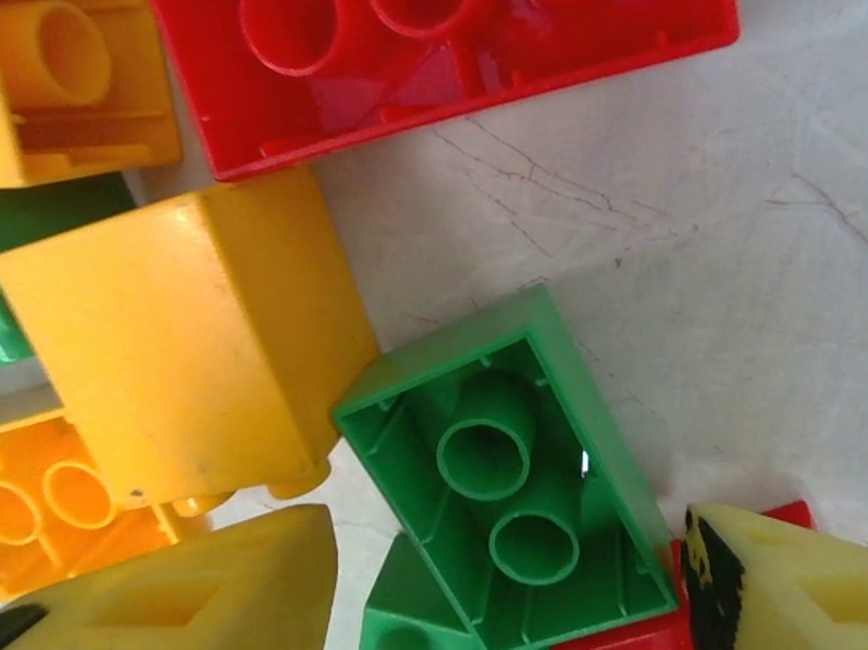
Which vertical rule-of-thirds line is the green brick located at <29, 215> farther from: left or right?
Right.
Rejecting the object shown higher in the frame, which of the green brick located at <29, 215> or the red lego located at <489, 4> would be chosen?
The green brick.
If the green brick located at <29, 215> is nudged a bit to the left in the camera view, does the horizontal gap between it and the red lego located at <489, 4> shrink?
No.
